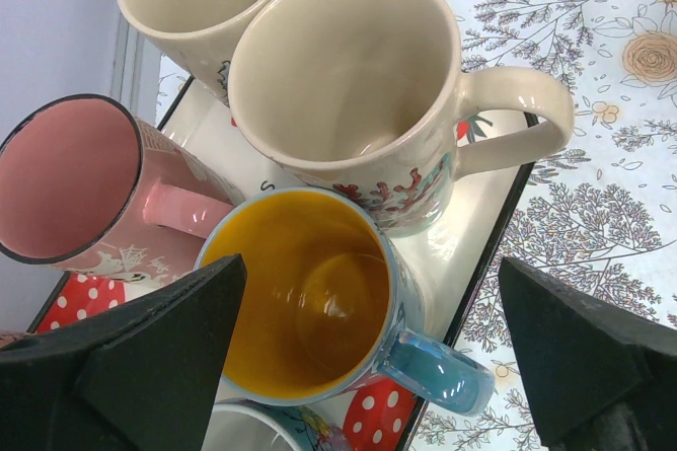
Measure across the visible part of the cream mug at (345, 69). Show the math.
Physical span ≈ 13.0 cm
Edges: (265, 9), (483, 172)
Apparent span = √((483 - 265)² + (172 - 9)²) = 272 px
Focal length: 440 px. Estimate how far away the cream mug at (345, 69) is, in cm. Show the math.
Distance from the camera = focal length · physical span / apparent span = 440 · 13.0 / 272 = 21.0 cm
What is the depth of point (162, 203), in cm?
19.8
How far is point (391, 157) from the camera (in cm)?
15.5
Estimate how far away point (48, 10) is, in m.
0.380
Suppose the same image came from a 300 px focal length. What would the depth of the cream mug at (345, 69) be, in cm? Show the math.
Distance from the camera = focal length · physical span / apparent span = 300 · 13.0 / 272 = 14.3 cm
